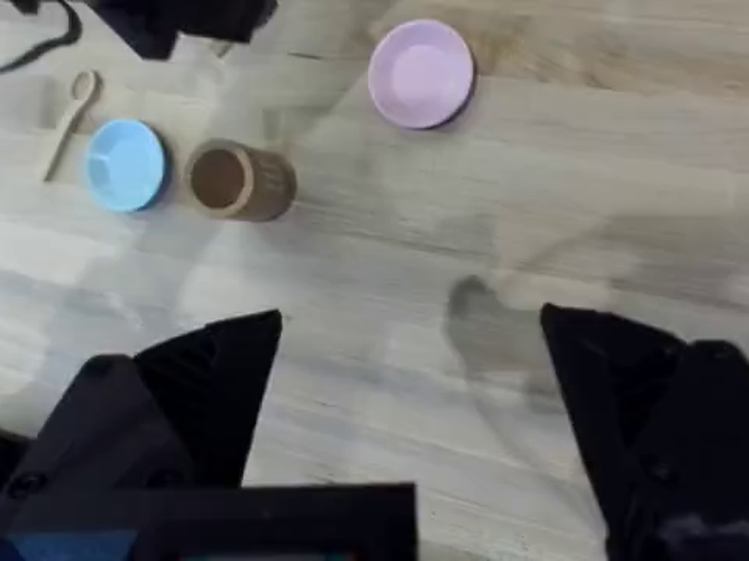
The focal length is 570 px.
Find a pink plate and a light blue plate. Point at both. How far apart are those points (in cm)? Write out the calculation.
Pink plate: at (422, 70), depth ≈ 42.6 cm
Light blue plate: at (124, 162), depth ≈ 49.2 cm
Difference in the image plane ≈ 26.1 cm
Depth difference = 49.2 - 42.6 = 6.6 cm
Distance = √(difference in the image plane² + depth difference²) = √(26.1² + 6.6²) = 26.9 cm
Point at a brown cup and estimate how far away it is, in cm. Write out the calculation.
Pixel: (234, 172)
Edge pixels: (185, 175), (296, 186)
Size in pixels = √((296 - 185)² + (186 - 175)²) = 112 px
Actual size ≈ 8.1 cm
Depth = focal length · actual size / size in pixels = 570 · 8.1 / 112 = 41.2 cm
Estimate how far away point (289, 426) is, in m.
0.466
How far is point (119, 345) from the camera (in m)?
0.502
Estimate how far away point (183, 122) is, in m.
0.481
